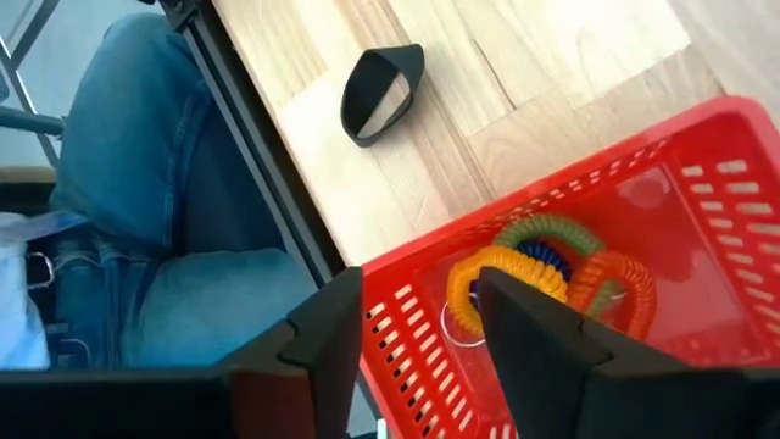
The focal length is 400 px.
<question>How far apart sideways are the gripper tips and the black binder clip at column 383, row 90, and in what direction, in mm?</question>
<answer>left: 13</answer>
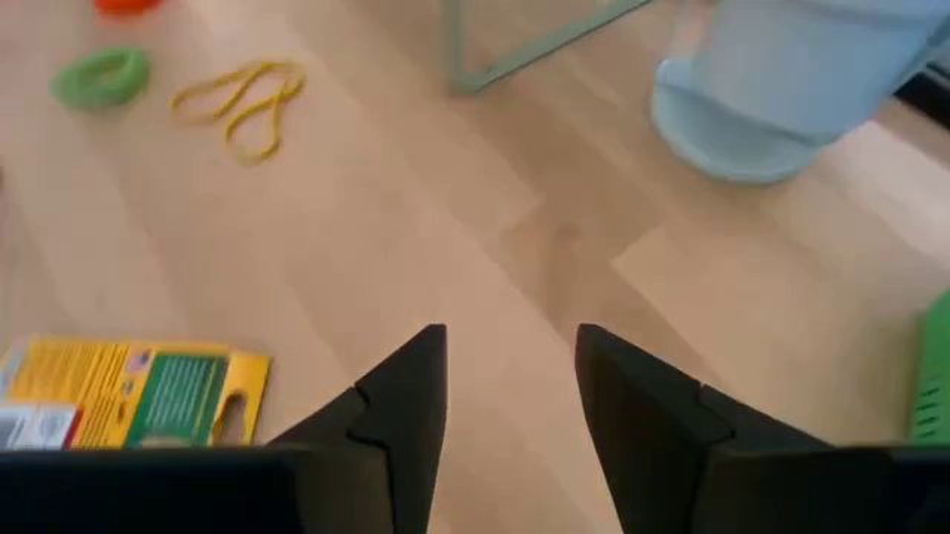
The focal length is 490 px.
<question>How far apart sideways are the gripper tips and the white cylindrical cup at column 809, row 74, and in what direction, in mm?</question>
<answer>right: 138</answer>
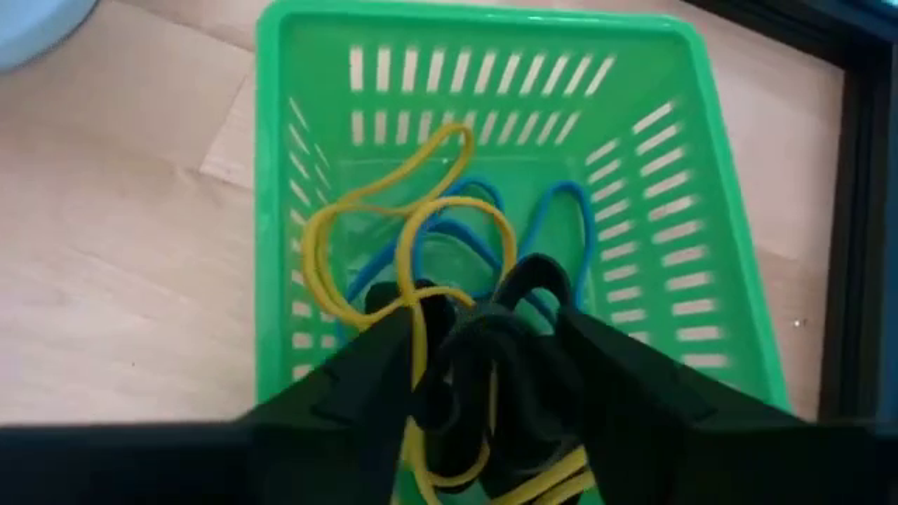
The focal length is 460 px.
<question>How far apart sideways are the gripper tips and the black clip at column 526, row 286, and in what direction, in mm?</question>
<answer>right: 12</answer>
